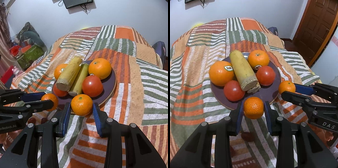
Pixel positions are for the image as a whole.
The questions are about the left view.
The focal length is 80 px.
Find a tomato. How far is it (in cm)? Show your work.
Position in the image: (92, 85)
Edges: (87, 76), (96, 96)
Apparent size = sqrt((96 - 87)^2 + (96 - 76)^2) = 22 px
Physical size: about 4.9 cm
Distance = focal length * physical size / apparent size = 80 * 4.9 / 22 = 17.8 cm
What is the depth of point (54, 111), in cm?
19.7
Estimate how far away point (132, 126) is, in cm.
6.2
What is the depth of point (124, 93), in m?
0.164
